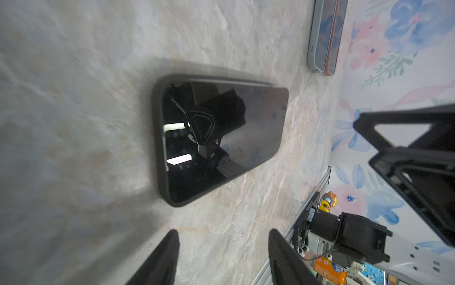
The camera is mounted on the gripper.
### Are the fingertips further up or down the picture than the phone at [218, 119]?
down

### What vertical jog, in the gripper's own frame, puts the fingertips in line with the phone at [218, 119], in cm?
5.4cm up

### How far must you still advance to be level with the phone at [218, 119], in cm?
about 4.3cm

